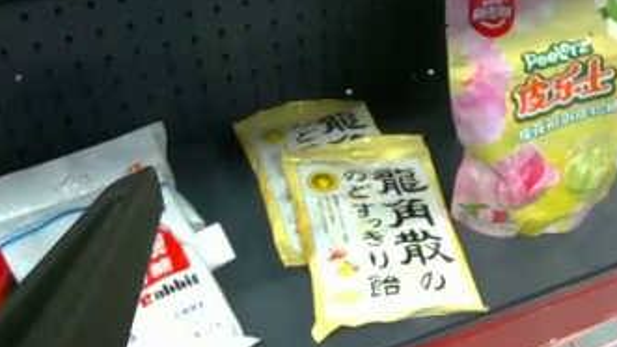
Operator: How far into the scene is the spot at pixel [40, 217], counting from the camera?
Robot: Estimated at 47.3 centimeters.
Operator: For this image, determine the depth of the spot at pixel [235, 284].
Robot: Approximately 48.3 centimeters.
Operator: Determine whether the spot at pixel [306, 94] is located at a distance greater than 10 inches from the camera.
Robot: Yes.
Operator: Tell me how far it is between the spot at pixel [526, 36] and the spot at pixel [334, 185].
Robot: About 19.1 centimeters, straight-line.
